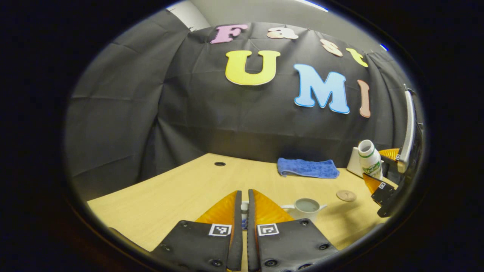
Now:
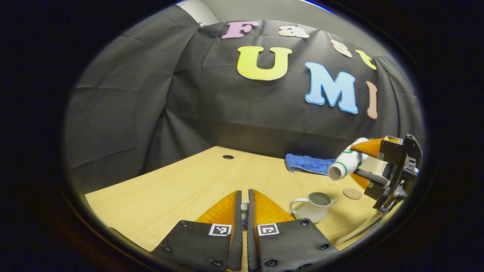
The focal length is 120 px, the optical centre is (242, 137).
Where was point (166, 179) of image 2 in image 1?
[160, 188]
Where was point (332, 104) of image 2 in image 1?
[322, 106]
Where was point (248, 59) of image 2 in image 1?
[236, 64]
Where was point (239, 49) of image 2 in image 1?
[227, 54]
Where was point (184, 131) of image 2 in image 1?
[176, 139]
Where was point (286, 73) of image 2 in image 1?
[274, 77]
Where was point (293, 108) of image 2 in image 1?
[282, 112]
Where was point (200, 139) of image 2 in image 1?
[192, 146]
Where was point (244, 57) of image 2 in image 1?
[233, 62]
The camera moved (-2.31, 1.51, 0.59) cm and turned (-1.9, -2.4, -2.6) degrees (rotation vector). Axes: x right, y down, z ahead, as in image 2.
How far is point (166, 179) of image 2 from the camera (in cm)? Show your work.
Same point in image 1: (160, 188)
Lens distortion: too large to triangulate
Depth by eye ≈ 28.2 cm
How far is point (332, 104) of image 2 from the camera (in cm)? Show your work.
Same point in image 1: (322, 106)
Lens distortion: too large to triangulate
Depth by eye ≈ 52.0 cm
